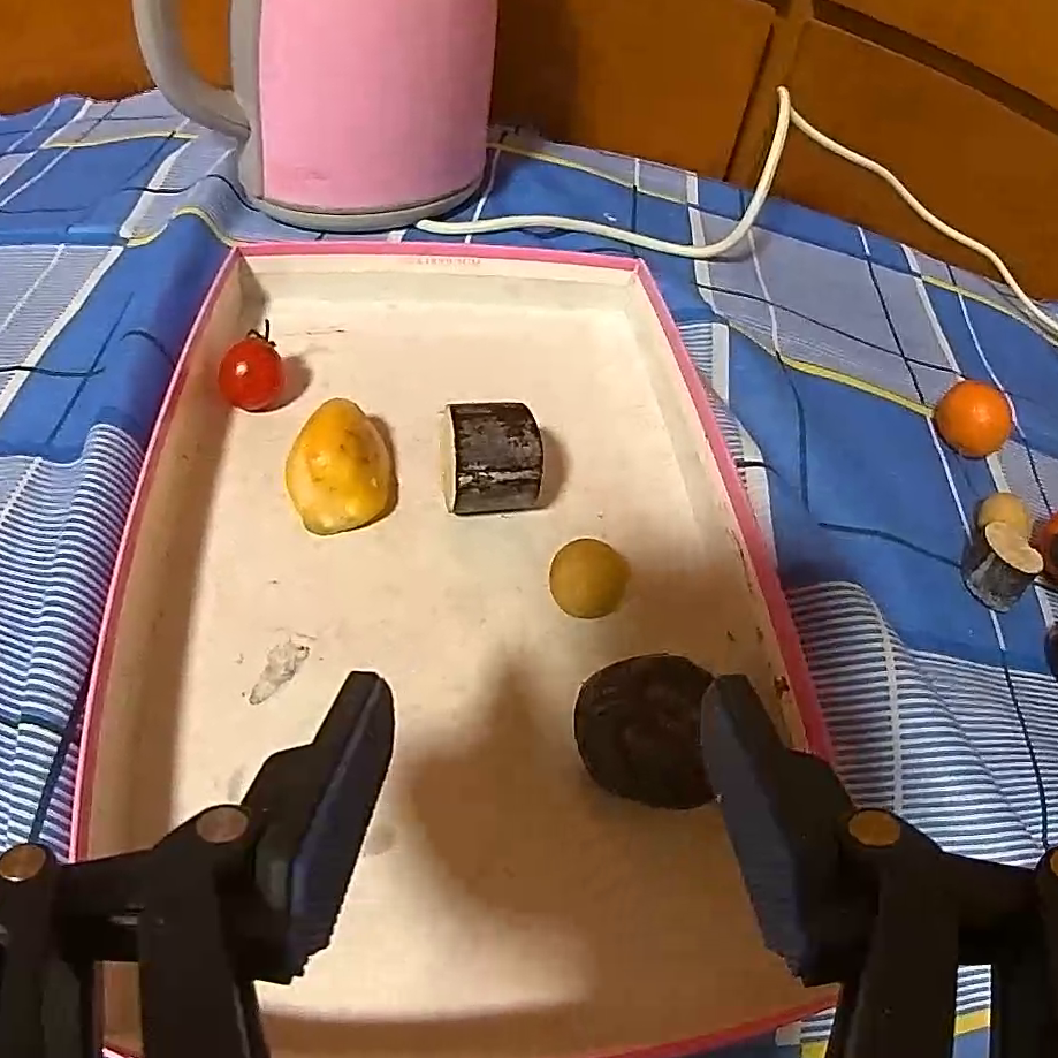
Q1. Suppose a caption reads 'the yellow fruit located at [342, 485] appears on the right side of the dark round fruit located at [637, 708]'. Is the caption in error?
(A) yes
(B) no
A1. (A) yes

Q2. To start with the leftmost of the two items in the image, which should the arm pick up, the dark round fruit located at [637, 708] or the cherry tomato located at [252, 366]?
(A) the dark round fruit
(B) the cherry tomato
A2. (B) the cherry tomato

